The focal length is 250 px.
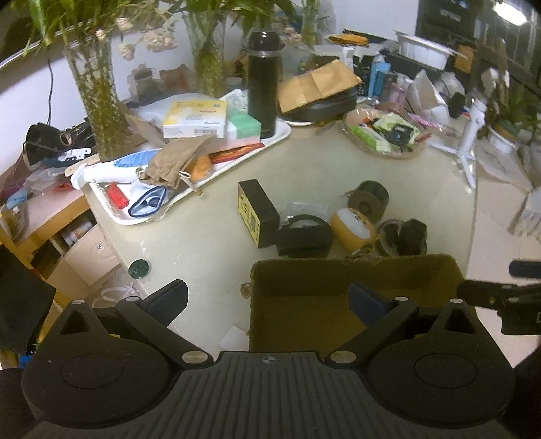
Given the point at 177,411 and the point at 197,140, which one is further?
the point at 197,140

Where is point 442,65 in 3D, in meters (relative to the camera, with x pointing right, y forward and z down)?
(0.667, 0.641, -0.616)

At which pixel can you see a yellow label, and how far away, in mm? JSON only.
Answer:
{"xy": [248, 215], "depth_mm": 341}

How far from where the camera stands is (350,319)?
0.265m

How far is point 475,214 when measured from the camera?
1.328 feet

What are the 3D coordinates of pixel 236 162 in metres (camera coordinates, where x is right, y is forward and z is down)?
(-0.057, 0.443, -0.113)

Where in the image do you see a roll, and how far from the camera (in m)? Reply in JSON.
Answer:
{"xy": [304, 234], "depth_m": 0.315}

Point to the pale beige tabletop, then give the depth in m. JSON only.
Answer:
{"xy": [210, 243], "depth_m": 0.345}

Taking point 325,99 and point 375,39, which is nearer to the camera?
point 325,99

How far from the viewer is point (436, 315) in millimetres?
78

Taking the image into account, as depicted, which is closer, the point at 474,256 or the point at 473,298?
the point at 473,298

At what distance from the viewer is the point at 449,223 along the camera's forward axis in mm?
382

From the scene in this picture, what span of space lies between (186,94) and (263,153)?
0.232 metres

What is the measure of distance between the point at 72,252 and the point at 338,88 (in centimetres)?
84.1

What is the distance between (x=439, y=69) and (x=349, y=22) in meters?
0.801

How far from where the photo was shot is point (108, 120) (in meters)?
0.380

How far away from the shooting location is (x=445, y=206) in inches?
16.24

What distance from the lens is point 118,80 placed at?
0.677 m

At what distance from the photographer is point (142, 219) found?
34.3 centimetres

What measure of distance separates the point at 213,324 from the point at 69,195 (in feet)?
1.900

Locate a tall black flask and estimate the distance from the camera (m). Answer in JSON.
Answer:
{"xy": [263, 80], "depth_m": 0.444}
